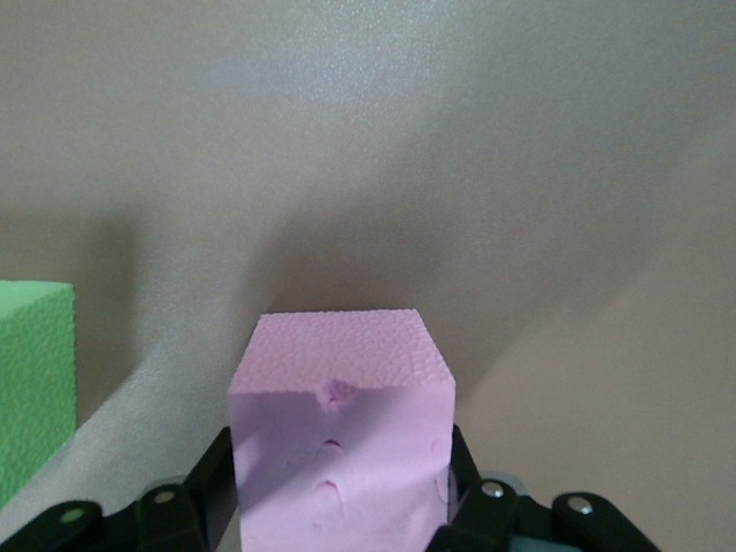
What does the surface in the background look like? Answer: Plain, greyish and slightly shiny.
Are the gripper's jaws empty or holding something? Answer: Holding something.
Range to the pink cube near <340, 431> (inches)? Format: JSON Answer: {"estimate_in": 4.6}
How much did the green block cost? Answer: Can't tell from the photo.
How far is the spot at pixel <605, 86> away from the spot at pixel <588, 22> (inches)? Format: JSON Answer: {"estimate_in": 0.9}
